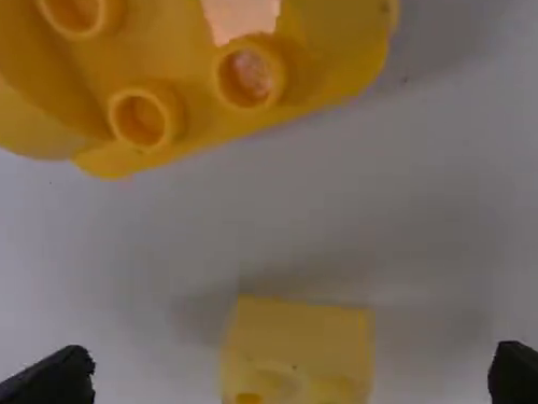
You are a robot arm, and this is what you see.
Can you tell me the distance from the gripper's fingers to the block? Around 0.4 in, I'd say.
